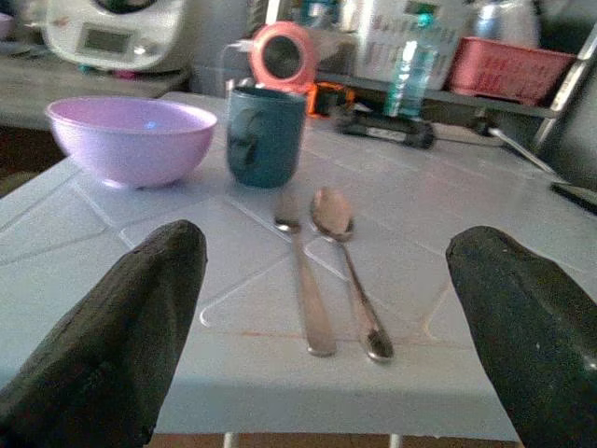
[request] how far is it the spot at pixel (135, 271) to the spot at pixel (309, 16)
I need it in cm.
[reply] Roughly 101 centimetres in a straight line.
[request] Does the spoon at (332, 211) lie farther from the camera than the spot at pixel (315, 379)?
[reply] Yep
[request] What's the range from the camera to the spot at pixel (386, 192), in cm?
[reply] About 45 centimetres.
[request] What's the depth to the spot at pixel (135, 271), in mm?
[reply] Roughly 71 millimetres from the viewpoint.
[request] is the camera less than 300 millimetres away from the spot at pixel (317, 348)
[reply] Yep
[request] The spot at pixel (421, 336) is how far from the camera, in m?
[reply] 0.23 metres from the camera.
